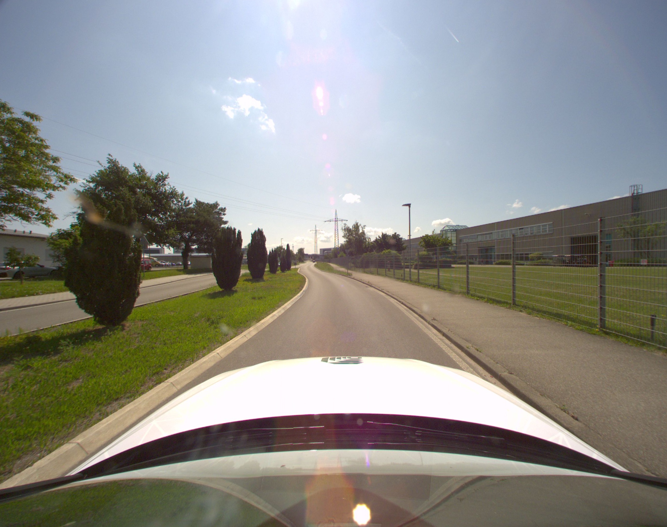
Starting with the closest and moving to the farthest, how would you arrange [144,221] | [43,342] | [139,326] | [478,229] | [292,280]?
[43,342], [139,326], [292,280], [144,221], [478,229]

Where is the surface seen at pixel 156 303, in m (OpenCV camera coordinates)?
(-6.53, 1.47, 8.95)

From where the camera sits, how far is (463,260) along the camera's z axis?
391 inches

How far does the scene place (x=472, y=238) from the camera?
68884 mm

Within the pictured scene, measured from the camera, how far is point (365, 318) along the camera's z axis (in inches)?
274

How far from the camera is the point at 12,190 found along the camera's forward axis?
14.1 m

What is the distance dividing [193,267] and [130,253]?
36029mm

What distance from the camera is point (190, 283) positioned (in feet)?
59.6

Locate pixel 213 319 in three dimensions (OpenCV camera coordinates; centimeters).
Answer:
(-317, 144, 638)

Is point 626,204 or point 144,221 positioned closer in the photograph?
point 144,221

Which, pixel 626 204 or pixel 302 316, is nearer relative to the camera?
pixel 302 316

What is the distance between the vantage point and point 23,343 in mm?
4294

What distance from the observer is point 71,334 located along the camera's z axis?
4.94 m

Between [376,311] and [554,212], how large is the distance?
184 feet

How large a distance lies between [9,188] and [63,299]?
983 centimetres

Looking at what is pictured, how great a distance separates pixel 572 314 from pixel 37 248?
148ft

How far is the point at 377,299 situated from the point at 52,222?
802 inches

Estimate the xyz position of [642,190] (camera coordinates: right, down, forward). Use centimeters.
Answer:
(4269, -990, 3504)

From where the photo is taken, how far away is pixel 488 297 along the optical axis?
8438 millimetres

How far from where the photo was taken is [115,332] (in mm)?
5068

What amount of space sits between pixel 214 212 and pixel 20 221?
74.3 ft

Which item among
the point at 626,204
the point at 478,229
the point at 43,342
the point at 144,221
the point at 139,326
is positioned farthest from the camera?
the point at 478,229

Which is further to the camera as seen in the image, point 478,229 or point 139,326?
point 478,229
